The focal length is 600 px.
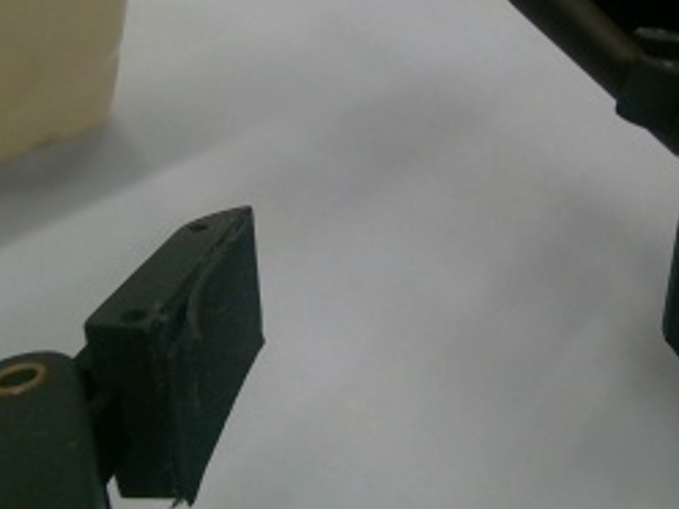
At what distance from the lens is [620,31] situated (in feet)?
0.641

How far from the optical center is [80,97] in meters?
0.211

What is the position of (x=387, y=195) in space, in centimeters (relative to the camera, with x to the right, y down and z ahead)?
(2.3, -2.8, 28.0)

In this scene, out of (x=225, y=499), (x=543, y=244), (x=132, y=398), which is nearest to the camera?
(x=132, y=398)

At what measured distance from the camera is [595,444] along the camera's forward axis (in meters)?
0.253

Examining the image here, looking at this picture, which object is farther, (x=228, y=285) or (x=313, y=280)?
(x=313, y=280)

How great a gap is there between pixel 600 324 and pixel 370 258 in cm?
12.7

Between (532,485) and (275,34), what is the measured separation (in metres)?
0.244

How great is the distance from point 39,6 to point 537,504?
0.238 meters

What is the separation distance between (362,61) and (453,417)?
19.4 cm

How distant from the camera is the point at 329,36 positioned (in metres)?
0.322

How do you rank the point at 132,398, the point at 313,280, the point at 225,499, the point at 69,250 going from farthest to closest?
the point at 313,280
the point at 69,250
the point at 225,499
the point at 132,398

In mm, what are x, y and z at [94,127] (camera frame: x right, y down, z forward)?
(-95, -50, 241)

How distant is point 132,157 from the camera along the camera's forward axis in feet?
0.790

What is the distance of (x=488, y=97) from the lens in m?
0.348

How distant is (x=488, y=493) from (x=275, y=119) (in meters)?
0.185

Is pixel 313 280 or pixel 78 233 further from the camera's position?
pixel 313 280

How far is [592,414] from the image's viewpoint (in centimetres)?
26.1

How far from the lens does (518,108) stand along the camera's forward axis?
13.92 inches

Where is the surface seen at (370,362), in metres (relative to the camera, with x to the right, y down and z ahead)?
(0.013, 0.042, 0.234)

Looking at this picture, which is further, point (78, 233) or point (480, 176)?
point (480, 176)

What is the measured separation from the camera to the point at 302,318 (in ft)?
0.764

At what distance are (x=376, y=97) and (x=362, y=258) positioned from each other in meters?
0.101
